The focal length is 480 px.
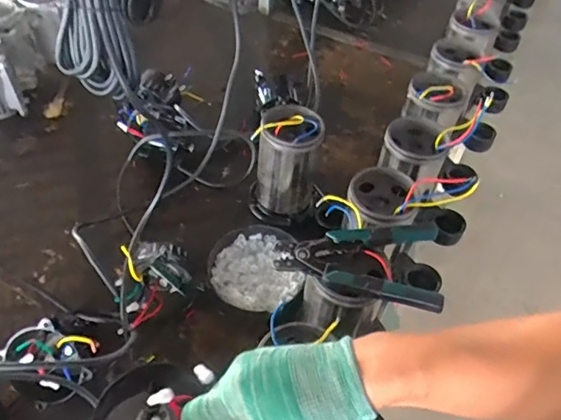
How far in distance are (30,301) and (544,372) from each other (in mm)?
644

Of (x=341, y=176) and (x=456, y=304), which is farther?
(x=456, y=304)

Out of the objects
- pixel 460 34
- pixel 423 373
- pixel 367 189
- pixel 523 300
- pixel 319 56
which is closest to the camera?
pixel 423 373

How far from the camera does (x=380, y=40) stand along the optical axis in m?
1.220

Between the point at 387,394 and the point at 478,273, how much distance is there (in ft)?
5.161

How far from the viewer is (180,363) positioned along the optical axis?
0.666m

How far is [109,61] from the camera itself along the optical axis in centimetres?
47.8

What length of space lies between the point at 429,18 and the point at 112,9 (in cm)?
102.3

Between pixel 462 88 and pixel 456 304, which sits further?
pixel 456 304

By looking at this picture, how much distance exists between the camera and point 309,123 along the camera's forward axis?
0.699 m

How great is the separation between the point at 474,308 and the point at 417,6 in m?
1.031

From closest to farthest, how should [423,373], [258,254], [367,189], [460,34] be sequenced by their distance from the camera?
[423,373] < [367,189] < [258,254] < [460,34]

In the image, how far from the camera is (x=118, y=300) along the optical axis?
1.991 feet

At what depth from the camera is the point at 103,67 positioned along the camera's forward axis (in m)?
0.498

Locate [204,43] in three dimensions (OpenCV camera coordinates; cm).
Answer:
(-18.9, -41.3, 119.5)

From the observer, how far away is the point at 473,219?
1.799 meters

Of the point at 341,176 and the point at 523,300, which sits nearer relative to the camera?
the point at 341,176

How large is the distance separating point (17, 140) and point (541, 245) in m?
1.678

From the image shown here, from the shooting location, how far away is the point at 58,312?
675mm

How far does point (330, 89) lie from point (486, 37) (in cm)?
32.1

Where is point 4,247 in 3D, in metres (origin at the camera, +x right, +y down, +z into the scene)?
(-0.429, 0.059, 0.748)

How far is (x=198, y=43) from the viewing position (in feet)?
3.958

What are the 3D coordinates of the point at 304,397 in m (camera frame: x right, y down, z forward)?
(0.016, 0.126, 0.324)
